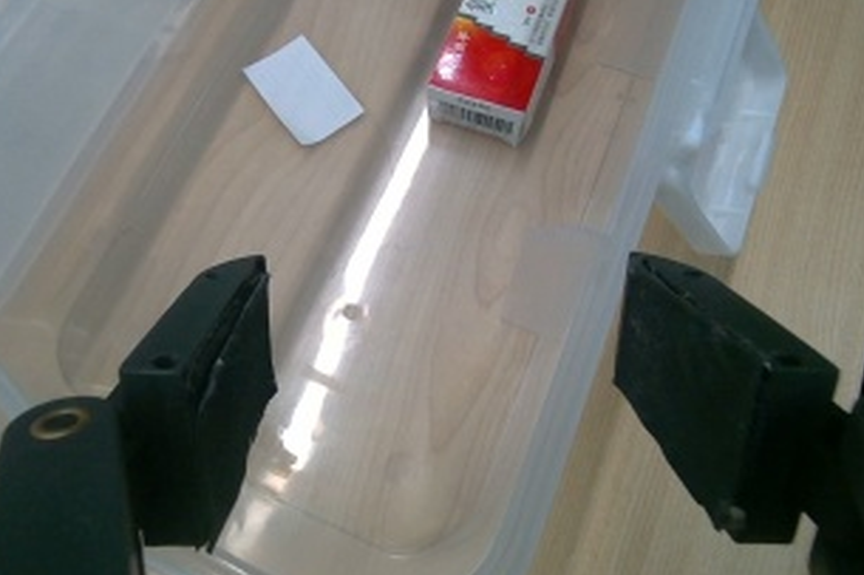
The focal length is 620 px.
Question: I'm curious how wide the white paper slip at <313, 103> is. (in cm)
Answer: I'd estimate 3.2 centimetres.

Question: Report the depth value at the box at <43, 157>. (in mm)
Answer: Roughly 274 millimetres.

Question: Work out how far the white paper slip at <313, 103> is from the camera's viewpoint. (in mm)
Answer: 268 millimetres or so.

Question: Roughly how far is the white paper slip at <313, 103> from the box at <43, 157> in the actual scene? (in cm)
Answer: I'd say 12.4 centimetres.

